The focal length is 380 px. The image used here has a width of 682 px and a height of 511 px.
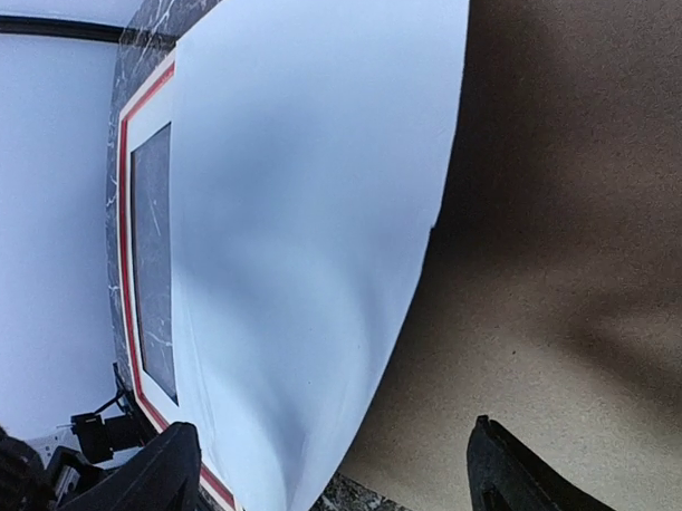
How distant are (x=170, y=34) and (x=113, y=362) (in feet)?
2.220

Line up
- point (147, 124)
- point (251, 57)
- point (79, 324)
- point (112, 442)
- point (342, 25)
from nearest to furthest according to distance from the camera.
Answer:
point (342, 25)
point (251, 57)
point (147, 124)
point (112, 442)
point (79, 324)

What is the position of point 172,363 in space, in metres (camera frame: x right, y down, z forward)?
(-0.189, 0.122, 0.391)

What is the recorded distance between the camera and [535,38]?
107 millimetres

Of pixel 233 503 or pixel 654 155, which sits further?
pixel 233 503

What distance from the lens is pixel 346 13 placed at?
16.7 centimetres

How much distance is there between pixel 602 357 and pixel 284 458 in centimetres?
20.8

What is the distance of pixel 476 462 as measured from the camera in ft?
0.289

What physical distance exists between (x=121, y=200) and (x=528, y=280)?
53.1 cm

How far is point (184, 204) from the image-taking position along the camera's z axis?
1.042 ft

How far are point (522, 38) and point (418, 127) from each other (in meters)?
0.056

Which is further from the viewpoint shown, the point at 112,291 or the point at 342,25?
the point at 112,291

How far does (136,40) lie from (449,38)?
0.572 meters

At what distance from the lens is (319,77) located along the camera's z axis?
183 mm

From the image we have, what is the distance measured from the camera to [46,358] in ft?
2.000

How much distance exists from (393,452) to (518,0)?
20.1 centimetres

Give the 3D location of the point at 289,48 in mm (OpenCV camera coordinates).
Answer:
(-29, -121, 199)

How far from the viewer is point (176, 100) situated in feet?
1.058

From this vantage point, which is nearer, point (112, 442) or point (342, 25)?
point (342, 25)

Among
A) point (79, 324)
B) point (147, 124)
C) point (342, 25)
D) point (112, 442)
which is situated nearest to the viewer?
point (342, 25)

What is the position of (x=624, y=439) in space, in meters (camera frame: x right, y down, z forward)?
(0.095, 0.061, 0.094)

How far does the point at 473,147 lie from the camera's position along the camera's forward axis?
131 mm

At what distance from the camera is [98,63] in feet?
2.023
